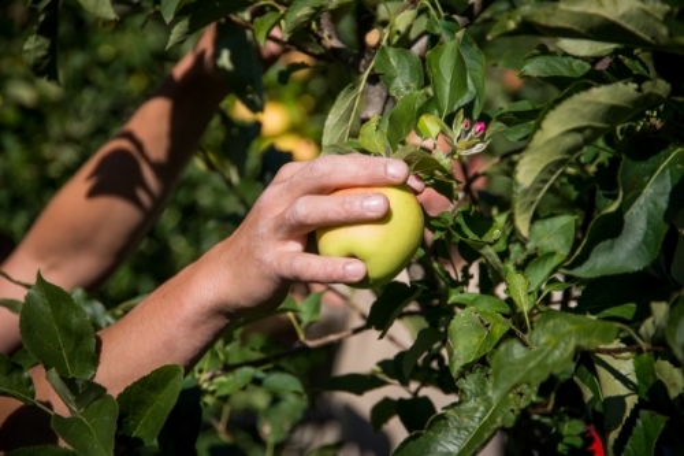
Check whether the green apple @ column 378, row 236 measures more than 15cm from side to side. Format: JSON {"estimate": false}
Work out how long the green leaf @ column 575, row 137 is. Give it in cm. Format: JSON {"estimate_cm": 11.1}
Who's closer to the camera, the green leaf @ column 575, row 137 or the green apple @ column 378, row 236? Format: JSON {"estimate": "green leaf"}
